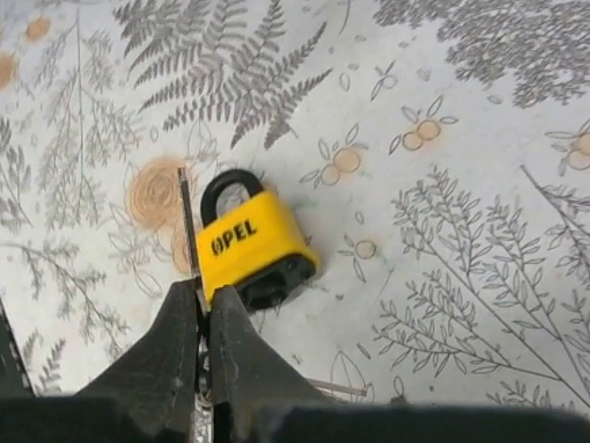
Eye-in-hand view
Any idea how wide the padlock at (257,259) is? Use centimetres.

It measures about 4.5 centimetres.

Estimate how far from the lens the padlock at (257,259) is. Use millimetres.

Close to 236 millimetres.

